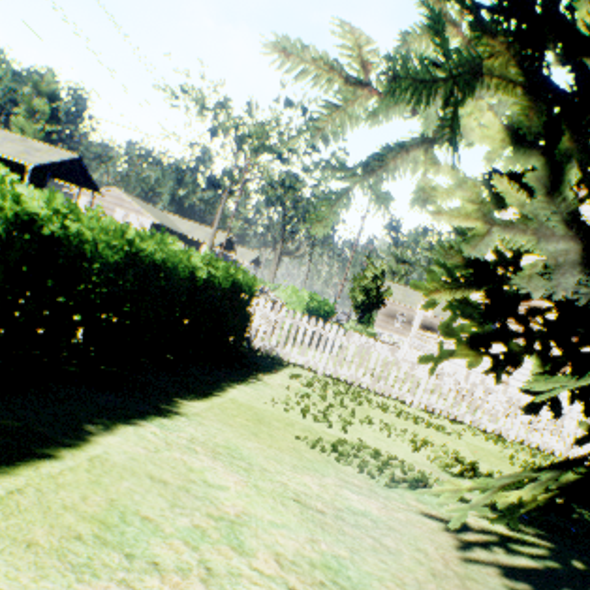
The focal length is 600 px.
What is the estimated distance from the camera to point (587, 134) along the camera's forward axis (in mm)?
3160

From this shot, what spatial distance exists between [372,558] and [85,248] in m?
4.07

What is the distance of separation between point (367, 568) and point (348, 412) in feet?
21.2

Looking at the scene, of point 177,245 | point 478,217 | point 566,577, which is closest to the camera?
point 478,217

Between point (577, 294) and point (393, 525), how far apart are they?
255 centimetres

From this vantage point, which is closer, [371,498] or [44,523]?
[44,523]

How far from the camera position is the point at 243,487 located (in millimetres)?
4997

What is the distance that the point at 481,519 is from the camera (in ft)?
20.7

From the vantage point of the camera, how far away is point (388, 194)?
500 centimetres

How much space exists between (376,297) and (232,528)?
5252cm

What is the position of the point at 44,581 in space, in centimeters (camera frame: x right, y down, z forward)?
(-122, 141, 280)

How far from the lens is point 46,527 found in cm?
334

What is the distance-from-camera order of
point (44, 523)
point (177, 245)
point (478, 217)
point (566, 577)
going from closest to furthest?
1. point (44, 523)
2. point (478, 217)
3. point (566, 577)
4. point (177, 245)

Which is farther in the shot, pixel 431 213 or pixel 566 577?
pixel 566 577

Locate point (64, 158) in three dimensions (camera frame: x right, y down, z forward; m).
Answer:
(-18.62, -10.38, 53.73)

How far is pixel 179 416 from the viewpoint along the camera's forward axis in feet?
22.1

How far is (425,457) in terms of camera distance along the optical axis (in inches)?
348

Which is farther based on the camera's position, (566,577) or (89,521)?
(566,577)

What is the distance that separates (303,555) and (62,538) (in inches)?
63.0

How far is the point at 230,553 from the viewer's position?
3.67 metres

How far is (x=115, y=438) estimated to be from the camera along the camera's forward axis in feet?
17.3

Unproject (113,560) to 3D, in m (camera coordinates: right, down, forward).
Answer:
(-1.00, 1.48, 3.17)

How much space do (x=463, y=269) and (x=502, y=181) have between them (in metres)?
0.73
